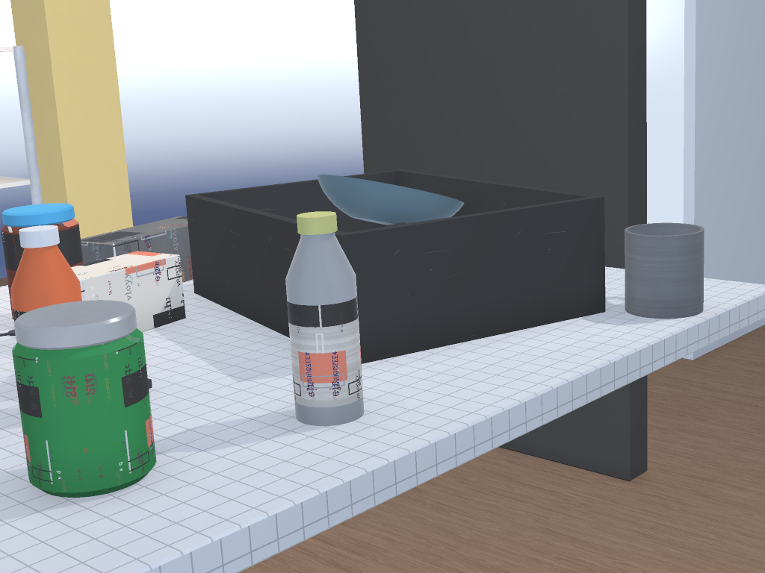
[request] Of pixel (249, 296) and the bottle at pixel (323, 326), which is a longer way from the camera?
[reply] pixel (249, 296)
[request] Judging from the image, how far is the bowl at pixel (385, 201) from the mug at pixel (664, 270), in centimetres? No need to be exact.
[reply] about 31 cm
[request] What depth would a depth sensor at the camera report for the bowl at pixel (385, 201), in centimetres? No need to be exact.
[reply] about 119 cm
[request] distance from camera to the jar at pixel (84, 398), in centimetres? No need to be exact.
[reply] about 70 cm
